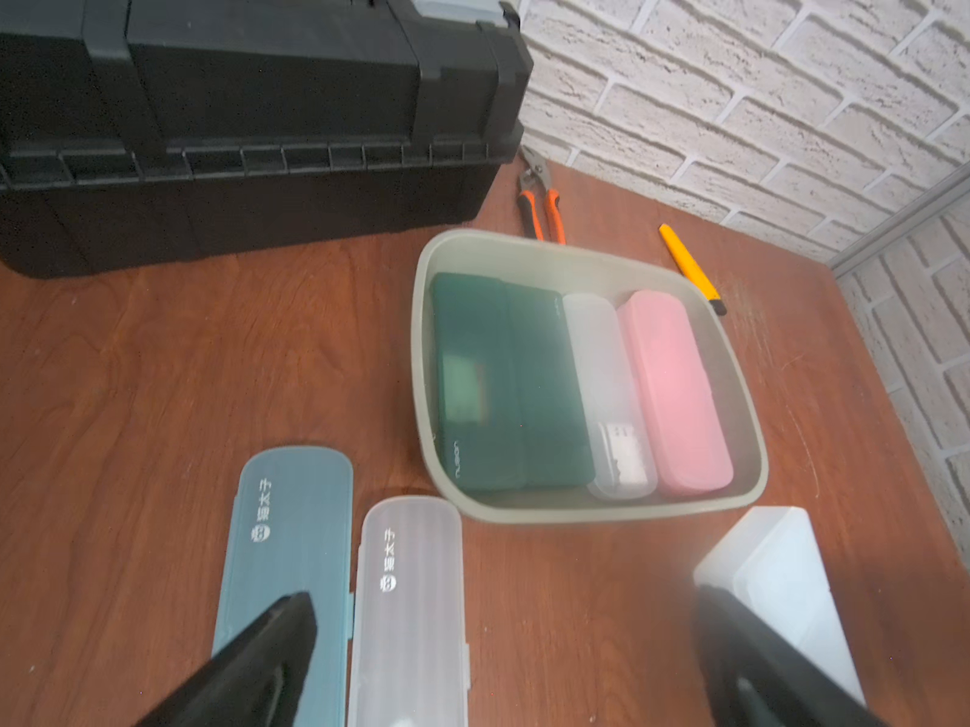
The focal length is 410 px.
left or right of the gripper, the pink case at column 695, row 468? Reply in plain English.
Answer:
Relative to my fingers, the pink case at column 695, row 468 is on my right.
Is the gripper going to be short of the storage box at column 521, row 261 even after moving 30 centimeters in the direction it points?
Answer:
Yep.
In the direction the gripper is pointing, how far off is the pink case at column 695, row 468? (Unit: centimetres) Reply in plain English.
Answer:
Depth-wise, along the approach, the pink case at column 695, row 468 lies in front of the fingers by 24.7 centimeters.
Which way should the end effector shift to line up with the storage box at column 521, row 261, left or right? Reply in plain English.
Answer:
Measured against the claw, the storage box at column 521, row 261 lies right.
